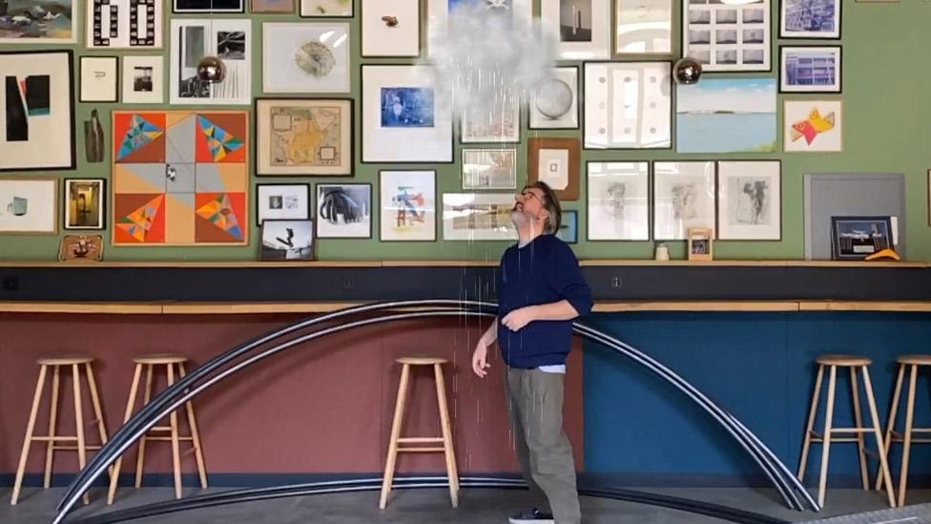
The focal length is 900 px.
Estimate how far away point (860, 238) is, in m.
5.082
